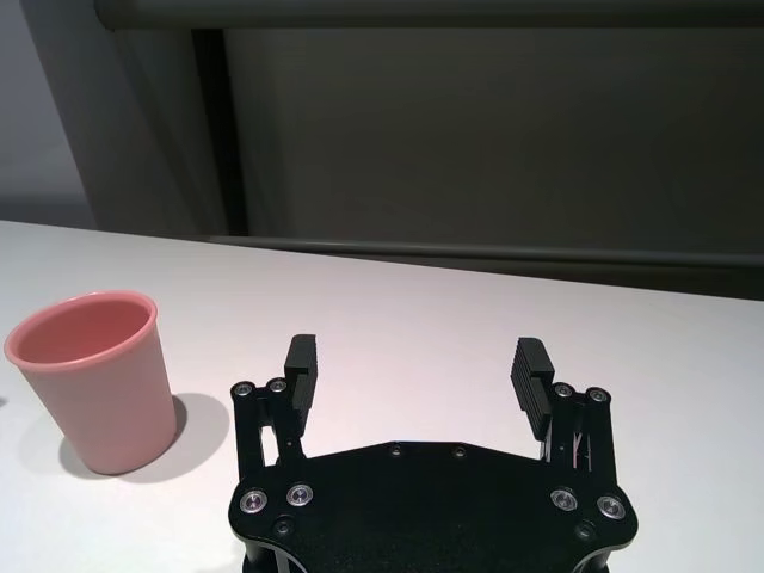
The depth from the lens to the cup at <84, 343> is 260 millimeters.
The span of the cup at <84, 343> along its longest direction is 98 millimeters.
